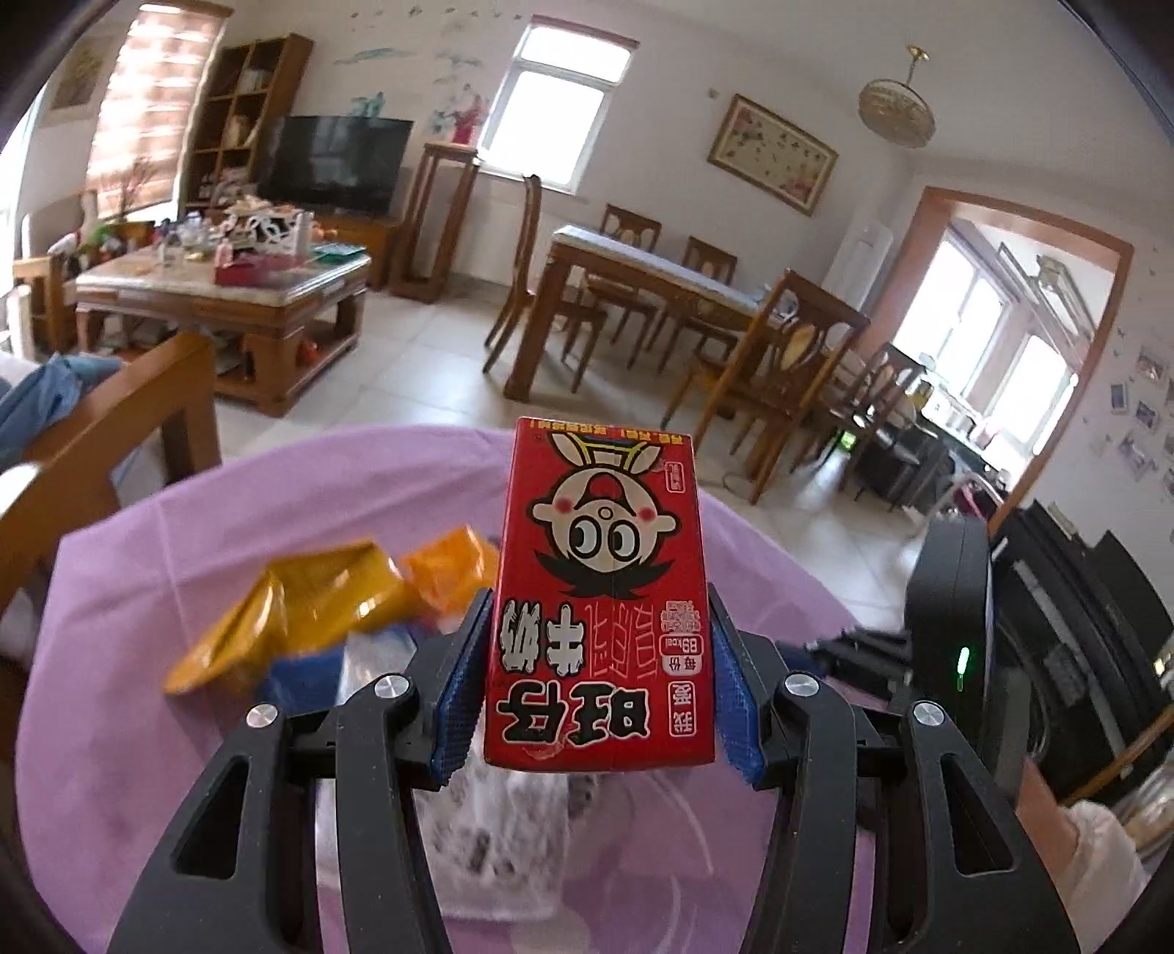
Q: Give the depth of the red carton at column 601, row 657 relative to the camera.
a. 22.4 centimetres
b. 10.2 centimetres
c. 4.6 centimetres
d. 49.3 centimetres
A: b. 10.2 centimetres
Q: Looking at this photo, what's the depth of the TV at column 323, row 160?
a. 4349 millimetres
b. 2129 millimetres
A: b. 2129 millimetres
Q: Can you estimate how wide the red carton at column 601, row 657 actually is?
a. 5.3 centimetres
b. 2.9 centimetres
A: a. 5.3 centimetres
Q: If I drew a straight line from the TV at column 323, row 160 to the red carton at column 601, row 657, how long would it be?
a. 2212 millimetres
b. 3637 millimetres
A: b. 3637 millimetres
